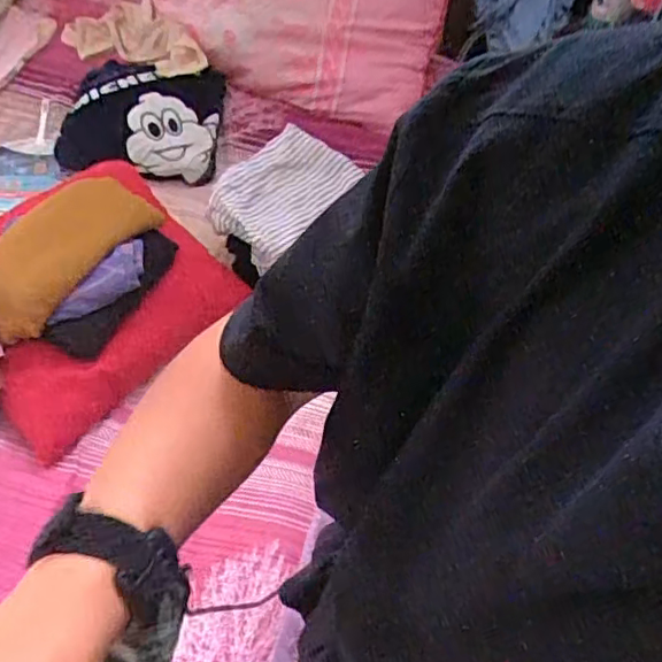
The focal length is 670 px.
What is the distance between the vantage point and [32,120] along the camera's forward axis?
4.714 feet

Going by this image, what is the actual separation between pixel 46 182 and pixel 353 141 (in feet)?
1.978

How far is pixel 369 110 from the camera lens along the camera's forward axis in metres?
1.362

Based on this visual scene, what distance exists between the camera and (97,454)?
3.342ft

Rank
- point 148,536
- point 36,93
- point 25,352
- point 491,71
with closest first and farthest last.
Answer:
point 491,71 → point 148,536 → point 25,352 → point 36,93

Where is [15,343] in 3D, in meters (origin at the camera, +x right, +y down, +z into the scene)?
(-0.459, 0.018, 0.999)

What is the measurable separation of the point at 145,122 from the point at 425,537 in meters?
1.115

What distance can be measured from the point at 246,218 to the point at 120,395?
0.342 metres

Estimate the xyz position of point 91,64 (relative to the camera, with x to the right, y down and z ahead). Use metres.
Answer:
(-0.525, -0.583, 1.527)

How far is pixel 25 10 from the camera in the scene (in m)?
1.531

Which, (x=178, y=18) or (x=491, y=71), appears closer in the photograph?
(x=491, y=71)

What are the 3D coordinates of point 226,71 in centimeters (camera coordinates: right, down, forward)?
(-20.6, -51.5, 137.4)

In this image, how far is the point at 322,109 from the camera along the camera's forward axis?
4.441ft

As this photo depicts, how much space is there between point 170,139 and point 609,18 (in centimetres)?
87.4

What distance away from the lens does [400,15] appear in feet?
4.236

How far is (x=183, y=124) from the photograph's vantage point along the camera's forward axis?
4.295ft

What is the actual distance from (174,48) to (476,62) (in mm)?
1212

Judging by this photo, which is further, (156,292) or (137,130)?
(137,130)

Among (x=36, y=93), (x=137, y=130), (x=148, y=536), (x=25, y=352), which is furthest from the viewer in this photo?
(x=36, y=93)

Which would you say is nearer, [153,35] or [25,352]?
[25,352]

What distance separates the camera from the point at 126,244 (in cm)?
102.7

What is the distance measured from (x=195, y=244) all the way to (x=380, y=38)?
53.2 centimetres

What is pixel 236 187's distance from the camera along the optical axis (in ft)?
3.607
